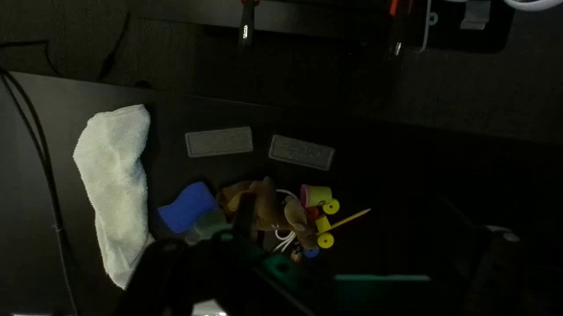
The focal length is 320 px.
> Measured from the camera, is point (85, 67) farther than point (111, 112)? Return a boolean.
True
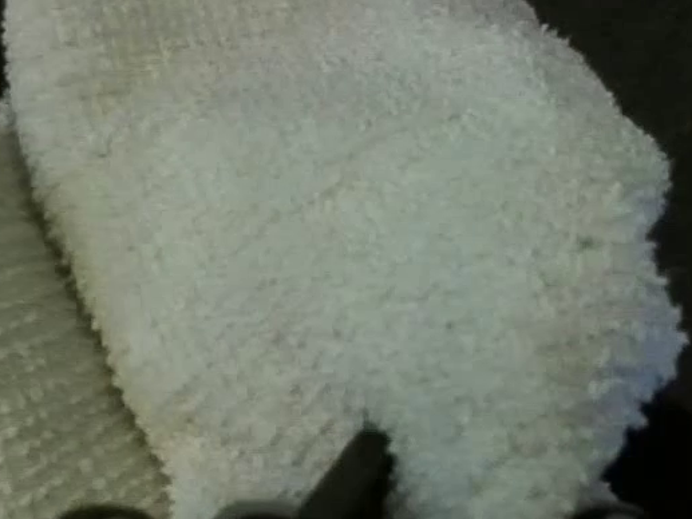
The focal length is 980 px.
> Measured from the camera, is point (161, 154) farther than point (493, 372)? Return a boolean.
True
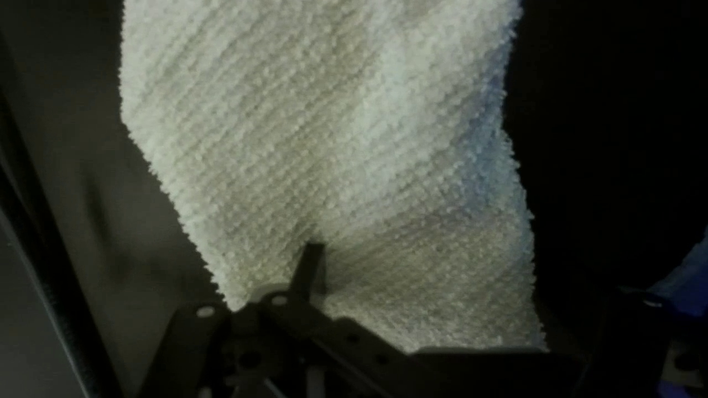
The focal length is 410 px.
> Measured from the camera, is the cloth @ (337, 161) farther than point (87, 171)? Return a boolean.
False
